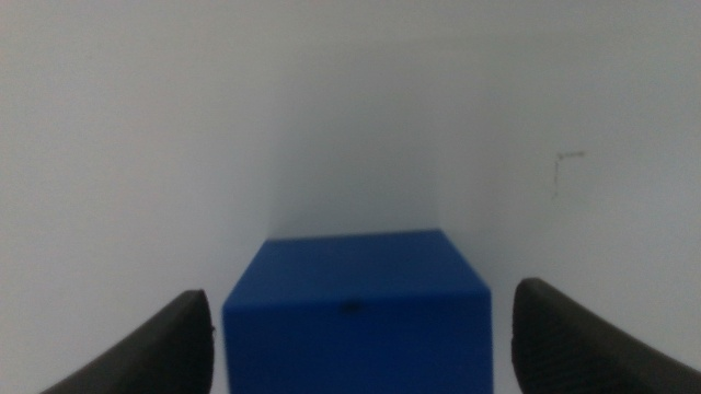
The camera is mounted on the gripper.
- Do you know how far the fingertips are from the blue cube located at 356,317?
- 1.4 cm
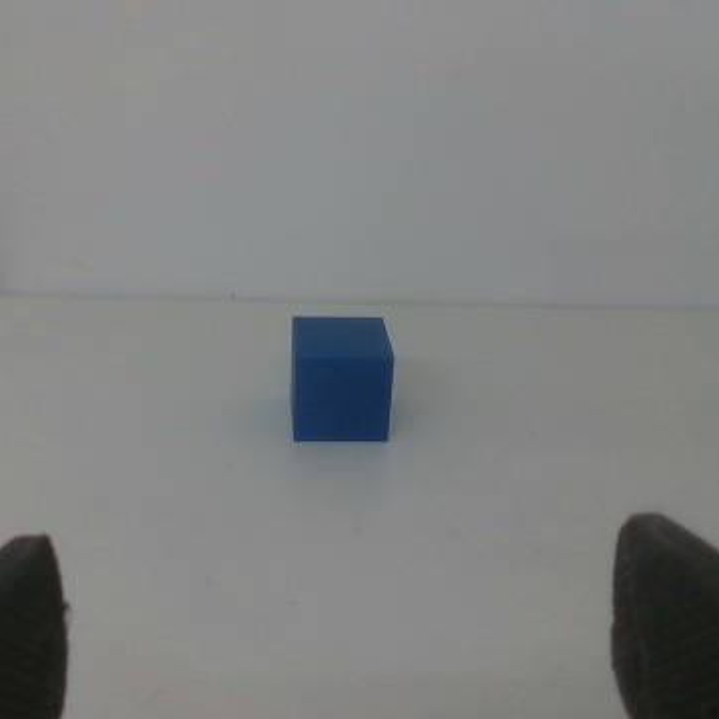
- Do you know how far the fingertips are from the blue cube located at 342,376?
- 35.0 cm
